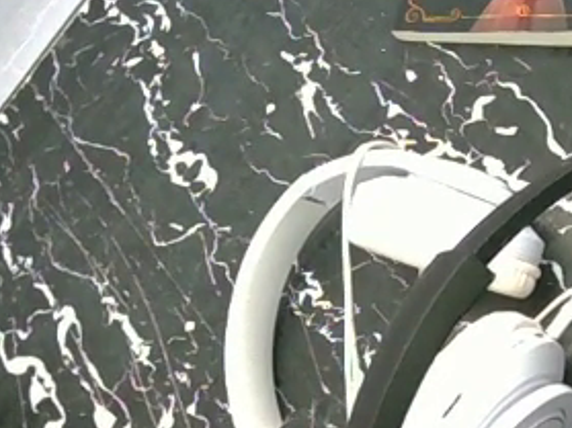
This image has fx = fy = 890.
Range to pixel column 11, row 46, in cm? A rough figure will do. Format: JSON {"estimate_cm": 67}
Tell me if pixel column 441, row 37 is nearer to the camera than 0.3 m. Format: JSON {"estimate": false}
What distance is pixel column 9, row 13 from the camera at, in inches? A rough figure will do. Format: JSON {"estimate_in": 26}
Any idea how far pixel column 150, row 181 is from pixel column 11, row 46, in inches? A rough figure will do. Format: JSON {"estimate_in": 7}
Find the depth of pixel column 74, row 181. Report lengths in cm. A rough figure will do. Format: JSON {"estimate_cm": 61}
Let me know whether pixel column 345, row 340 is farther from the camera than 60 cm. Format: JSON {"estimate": false}
